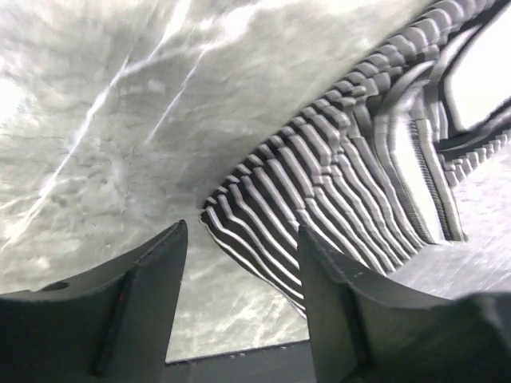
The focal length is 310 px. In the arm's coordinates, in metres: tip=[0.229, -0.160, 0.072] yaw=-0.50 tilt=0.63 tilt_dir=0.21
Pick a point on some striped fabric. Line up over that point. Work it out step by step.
Striped fabric: at (343, 183)
Spot straight below the gripper: (198, 181)
Offset right in the image ≈ 0.105 m
Offset up in the image ≈ -0.018 m
Image right, in the arm's axes = (cos(yaw), sin(yaw)) = (cos(-0.50), sin(-0.50)) = (0.878, -0.479)
Image up, in the arm's axes = (-sin(yaw), cos(yaw)) = (0.479, 0.878)
Move = offset right × image right + offset up × image up = 0.105 × (0.878, -0.479) + (-0.018) × (0.479, 0.878) = (0.084, -0.066) m
Target = tip + move = (0.229, -0.160) + (0.084, -0.066) = (0.313, -0.226) m
Distance to move = √(0.084² + (-0.066)²) = 0.107 m
Lined up already (within 0.02 m)? 0.107 ≥ 0.02, so no
